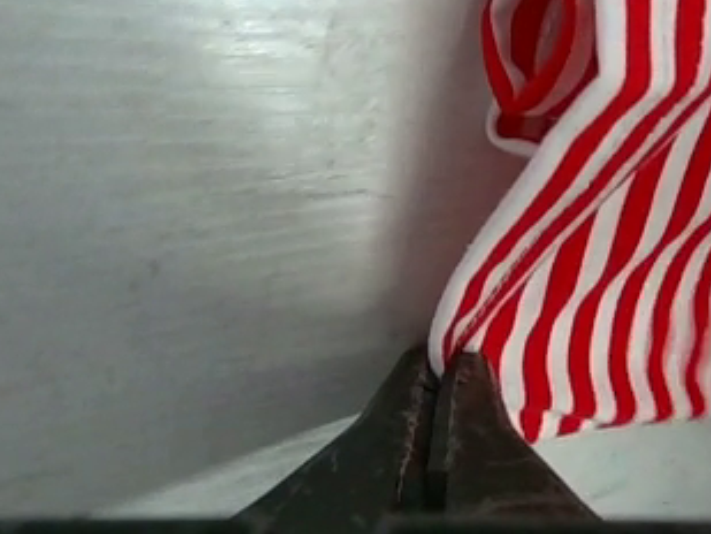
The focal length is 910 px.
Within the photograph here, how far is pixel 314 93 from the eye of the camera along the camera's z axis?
0.117 m

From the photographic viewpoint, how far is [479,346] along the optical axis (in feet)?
0.476

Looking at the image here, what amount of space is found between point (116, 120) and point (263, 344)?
1.59 inches

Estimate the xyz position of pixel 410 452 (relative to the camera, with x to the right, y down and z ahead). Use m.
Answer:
(0.006, 0.020, 0.099)

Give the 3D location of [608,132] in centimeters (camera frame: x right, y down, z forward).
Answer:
(3.6, -1.9, 12.4)

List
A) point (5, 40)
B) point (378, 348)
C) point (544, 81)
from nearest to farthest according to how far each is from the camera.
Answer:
1. point (5, 40)
2. point (544, 81)
3. point (378, 348)

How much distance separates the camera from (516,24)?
0.120m

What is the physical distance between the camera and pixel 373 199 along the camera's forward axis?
0.422ft

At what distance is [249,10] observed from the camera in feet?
0.354

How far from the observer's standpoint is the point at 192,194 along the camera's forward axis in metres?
0.117

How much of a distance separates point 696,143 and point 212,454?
0.295 ft

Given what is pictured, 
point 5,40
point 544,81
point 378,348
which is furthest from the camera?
point 378,348

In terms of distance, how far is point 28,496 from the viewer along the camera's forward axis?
0.430 feet

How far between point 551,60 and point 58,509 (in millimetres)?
94

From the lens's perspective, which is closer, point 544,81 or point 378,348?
point 544,81

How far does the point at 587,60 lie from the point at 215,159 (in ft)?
0.166

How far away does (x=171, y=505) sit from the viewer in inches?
5.62

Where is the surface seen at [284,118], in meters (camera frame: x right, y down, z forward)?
(-0.009, -0.019, 0.117)

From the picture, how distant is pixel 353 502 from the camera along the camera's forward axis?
8.4 centimetres

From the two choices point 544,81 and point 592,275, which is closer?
point 544,81

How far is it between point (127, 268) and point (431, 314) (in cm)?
4.9

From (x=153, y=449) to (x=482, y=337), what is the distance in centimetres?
5.2

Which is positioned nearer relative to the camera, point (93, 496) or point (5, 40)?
point (5, 40)
